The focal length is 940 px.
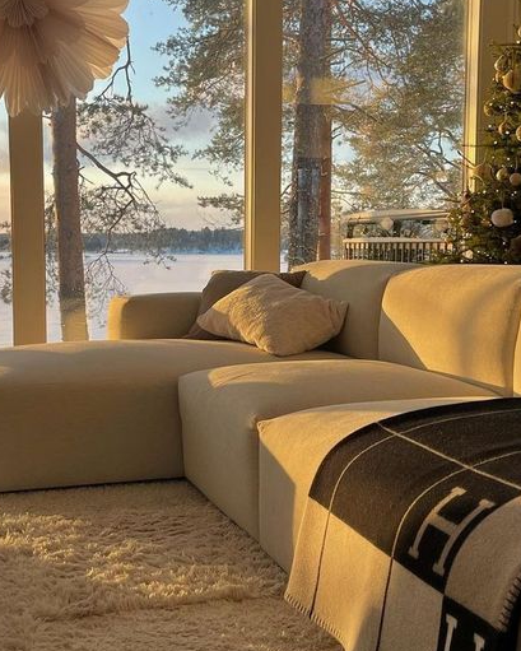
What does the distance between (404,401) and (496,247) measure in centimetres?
248

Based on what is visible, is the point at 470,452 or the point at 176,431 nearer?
the point at 470,452

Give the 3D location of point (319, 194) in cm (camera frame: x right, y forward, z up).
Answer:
(33, 533, 74)

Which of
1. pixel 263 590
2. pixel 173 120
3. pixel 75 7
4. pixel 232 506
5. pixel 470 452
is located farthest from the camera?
pixel 173 120

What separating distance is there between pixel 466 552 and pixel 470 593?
0.07m

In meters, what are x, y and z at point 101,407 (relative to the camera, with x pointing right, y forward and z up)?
(-0.51, 2.95, -0.26)

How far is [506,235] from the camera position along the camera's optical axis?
459 cm

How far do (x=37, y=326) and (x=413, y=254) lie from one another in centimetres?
214

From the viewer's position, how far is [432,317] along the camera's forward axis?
3090 millimetres

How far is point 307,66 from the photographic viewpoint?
207 inches

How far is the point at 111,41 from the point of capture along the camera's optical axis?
3.14m

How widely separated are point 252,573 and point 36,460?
0.97 meters

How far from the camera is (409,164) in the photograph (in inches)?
214

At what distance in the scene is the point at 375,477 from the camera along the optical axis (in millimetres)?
1810

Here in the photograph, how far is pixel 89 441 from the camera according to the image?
116 inches

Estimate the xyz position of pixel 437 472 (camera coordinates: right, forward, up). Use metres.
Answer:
(0.32, 1.71, -0.26)

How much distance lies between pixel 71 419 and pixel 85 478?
20cm

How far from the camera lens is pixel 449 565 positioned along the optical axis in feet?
4.83

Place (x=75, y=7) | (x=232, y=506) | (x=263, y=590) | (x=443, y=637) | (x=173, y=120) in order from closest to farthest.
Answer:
(x=443, y=637)
(x=263, y=590)
(x=232, y=506)
(x=75, y=7)
(x=173, y=120)

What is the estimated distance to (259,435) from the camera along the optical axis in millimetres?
2417

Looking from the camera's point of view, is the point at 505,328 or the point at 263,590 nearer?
the point at 263,590

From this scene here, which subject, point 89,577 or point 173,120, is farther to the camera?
point 173,120

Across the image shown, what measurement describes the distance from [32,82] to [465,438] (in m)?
2.02
